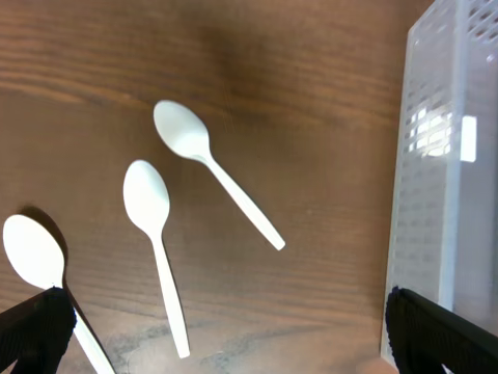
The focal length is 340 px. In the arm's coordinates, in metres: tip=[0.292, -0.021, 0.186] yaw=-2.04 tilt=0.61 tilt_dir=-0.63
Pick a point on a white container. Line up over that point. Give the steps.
White container: at (473, 243)
Where the gripper would land: (198, 260)
Gap right in the picture ~ 0.254 m
Gap up in the picture ~ 0.016 m
Picture right, in the arm's axes = (cos(yaw), sin(yaw)) = (cos(-2.04), sin(-2.04)) = (-0.452, -0.892)
Picture up, in the arm's axes = (-sin(yaw), cos(yaw)) = (0.892, -0.452)
Move = gap right * picture right + gap up * picture up = 0.254 * (-0.452, -0.892) + 0.016 * (0.892, -0.452) = (-0.101, -0.234) m
New position = tip + move = (0.292, -0.021) + (-0.101, -0.234) = (0.191, -0.255) m
Length of the move = sqrt((-0.101)**2 + (-0.234)**2) = 0.255 m
Lined up before the move (within 0.02 m)? 0.255 >= 0.02, so no
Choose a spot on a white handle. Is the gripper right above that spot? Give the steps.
White handle: at (251, 211)
Where the gripper would land: (198, 260)
Gap right in the picture ~ 0.046 m
Gap up in the picture ~ 0.044 m
Picture right, in the arm's axes = (cos(yaw), sin(yaw)) = (cos(-2.04), sin(-2.04)) = (-0.452, -0.892)
Picture up, in the arm's axes = (-sin(yaw), cos(yaw)) = (0.892, -0.452)
Move = gap right * picture right + gap up * picture up = 0.046 * (-0.452, -0.892) + 0.044 * (0.892, -0.452) = (0.018, -0.061) m
New position = tip + move = (0.292, -0.021) + (0.018, -0.061) = (0.310, -0.082) m
Length of the move = sqrt(0.018**2 + (-0.061)**2) = 0.064 m
Lined up (within 0.02 m)? 0.064 >= 0.02, so no
